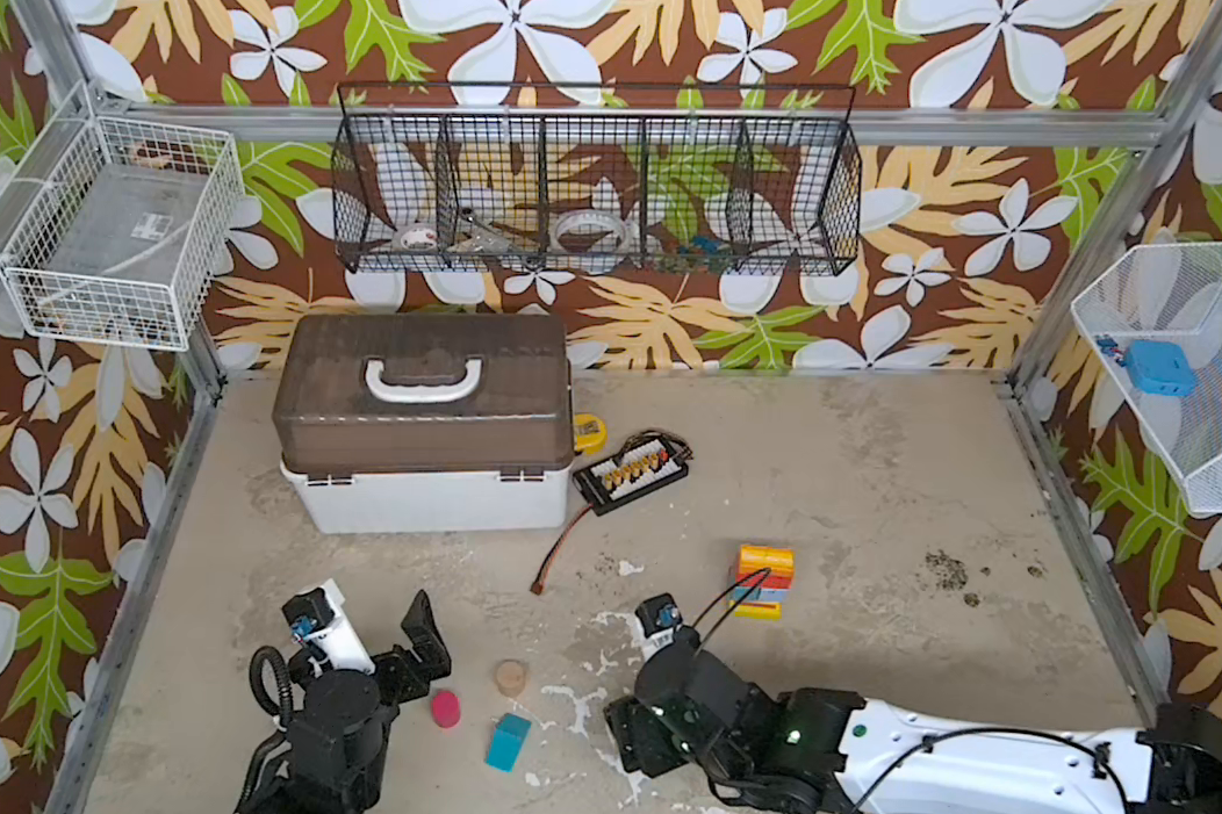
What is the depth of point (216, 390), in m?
1.243
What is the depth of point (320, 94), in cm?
93.8
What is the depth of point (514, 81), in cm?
92.7
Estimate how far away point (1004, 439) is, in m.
1.172
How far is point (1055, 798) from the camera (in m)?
0.474
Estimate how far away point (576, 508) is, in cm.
107.1
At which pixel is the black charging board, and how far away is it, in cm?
(649, 460), 111.0 cm
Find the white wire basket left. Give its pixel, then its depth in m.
(114, 233), 0.869 m
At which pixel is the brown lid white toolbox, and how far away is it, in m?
(432, 423), 0.891 m
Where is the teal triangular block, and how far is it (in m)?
(504, 739), 0.886 m
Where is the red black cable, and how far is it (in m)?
(540, 584), 1.012 m
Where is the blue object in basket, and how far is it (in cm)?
(1155, 368), 87.1 cm
